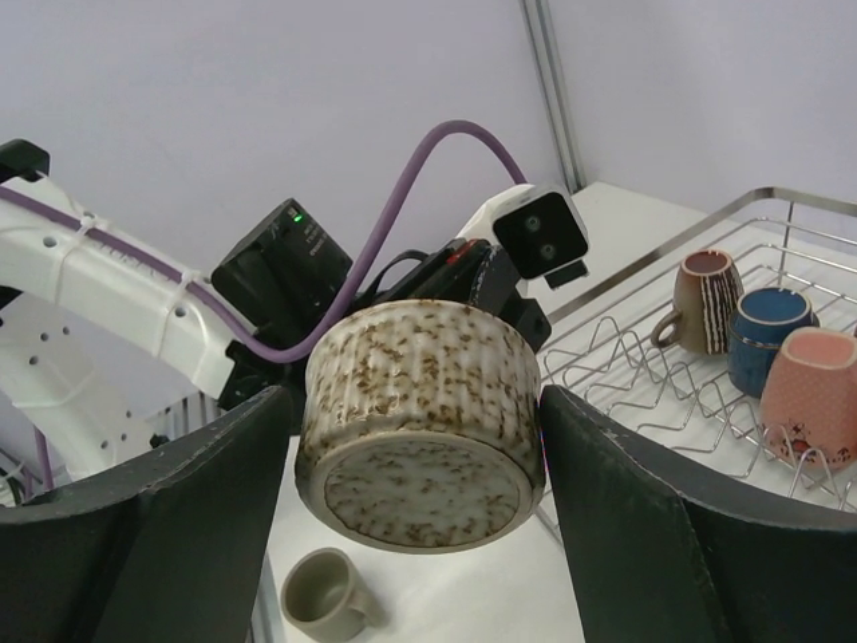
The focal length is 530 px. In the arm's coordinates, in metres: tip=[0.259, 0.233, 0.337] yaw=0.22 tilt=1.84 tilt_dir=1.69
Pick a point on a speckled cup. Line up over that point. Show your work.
Speckled cup: at (421, 461)
Where the gripper would land: (415, 397)
Gap right in the picture ≈ 0.002 m
Gap up in the picture ≈ -0.025 m
Picture right, in the arm's axes = (cos(yaw), sin(yaw)) = (cos(0.22), sin(0.22)) = (0.976, 0.218)
Picture up, in the arm's axes = (-sin(yaw), cos(yaw)) = (-0.218, 0.976)
Move = gap right × picture right + gap up × picture up = 0.002 × (0.976, 0.218) + (-0.025) × (-0.218, 0.976) = (0.007, -0.024) m
Goal = tip + move = (0.259, 0.233) + (0.007, -0.024) = (0.266, 0.209) m
Distance to move = √(0.007² + (-0.024)²) = 0.025 m
Lined up already (within 0.02 m)? 0.025 ≥ 0.02, so no
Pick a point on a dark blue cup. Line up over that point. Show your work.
Dark blue cup: at (769, 314)
Where the gripper would land: (415, 397)
Gap right in the picture ≈ 0.223 m
Gap up in the picture ≈ 0.232 m
Picture right, in the arm's axes = (cos(yaw), sin(yaw)) = (cos(0.22), sin(0.22)) = (0.976, 0.218)
Picture up, in the arm's axes = (-sin(yaw), cos(yaw)) = (-0.218, 0.976)
Move = gap right × picture right + gap up × picture up = 0.223 × (0.976, 0.218) + 0.232 × (-0.218, 0.976) = (0.167, 0.275) m
Goal = tip + move = (0.259, 0.233) + (0.167, 0.275) = (0.426, 0.508) m
Distance to move = √(0.167² + 0.275²) = 0.322 m
Lined up already (within 0.02 m)? 0.322 ≥ 0.02, so no
